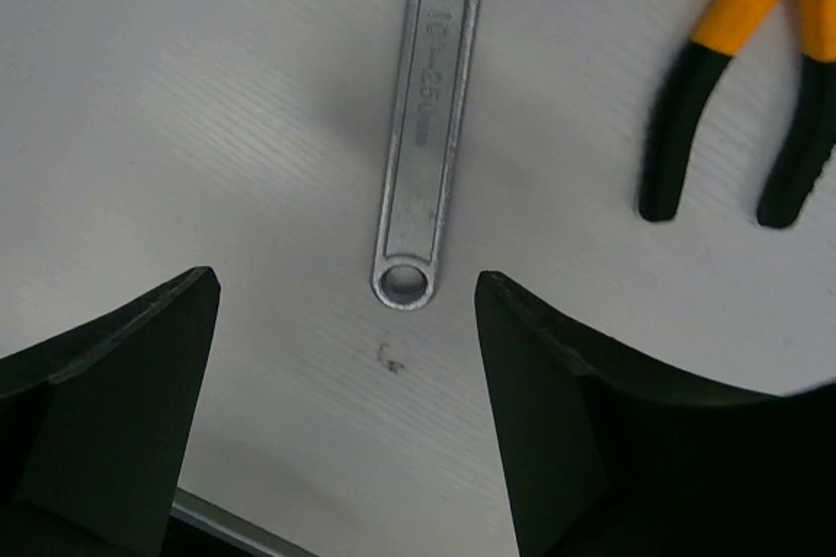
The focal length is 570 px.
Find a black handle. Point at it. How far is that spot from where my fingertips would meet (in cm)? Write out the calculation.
Where the fingertips would meet: at (343, 281), depth: about 14.9 cm
Black handle: at (698, 69), depth: about 17.0 cm
Forward = object depth - fingertip depth = 17.0 - 14.9 = 2.1 cm
Right of the fingertips: about 10.7 cm
Down from the fingertips: about -6.2 cm
Distance = sqrt(forward^2 + right^2 + down^2) = sqrt(2.1^2 + 10.7^2 + (-6.2)^2) = 12.5 cm
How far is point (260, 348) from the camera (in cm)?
24.9
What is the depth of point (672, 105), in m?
0.178
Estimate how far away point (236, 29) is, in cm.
18.9
